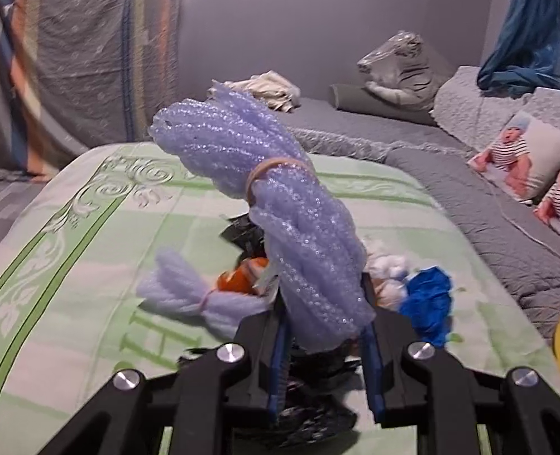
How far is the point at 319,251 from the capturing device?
94 mm

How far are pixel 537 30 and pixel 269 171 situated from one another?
7.524 ft

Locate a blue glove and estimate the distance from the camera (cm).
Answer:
(429, 298), 33.4 cm

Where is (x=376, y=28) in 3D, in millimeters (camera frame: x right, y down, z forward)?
(653, -1410, 2067)

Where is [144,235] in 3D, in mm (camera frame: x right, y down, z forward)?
(-187, 13, 447)

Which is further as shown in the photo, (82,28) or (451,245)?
(82,28)

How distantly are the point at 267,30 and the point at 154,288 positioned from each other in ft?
7.352

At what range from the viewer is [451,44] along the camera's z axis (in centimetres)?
210.8

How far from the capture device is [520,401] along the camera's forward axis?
51mm

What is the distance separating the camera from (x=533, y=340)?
309 mm

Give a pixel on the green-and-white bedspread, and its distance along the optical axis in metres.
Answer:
(61, 271), 0.358 metres

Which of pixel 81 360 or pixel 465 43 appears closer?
pixel 81 360

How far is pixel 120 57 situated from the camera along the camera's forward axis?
164.6 cm

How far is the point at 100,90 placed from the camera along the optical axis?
5.644ft

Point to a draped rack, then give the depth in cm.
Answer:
[77, 47], 158.1 cm

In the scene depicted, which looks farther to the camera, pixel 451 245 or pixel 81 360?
pixel 451 245

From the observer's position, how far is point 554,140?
1.030 metres

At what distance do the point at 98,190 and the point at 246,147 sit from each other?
20.59 inches

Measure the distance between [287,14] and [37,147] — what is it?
6.278ft

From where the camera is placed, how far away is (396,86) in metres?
2.073
